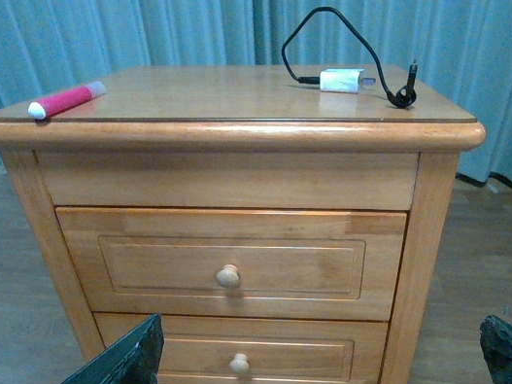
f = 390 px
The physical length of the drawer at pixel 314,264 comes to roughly 0.365 metres.
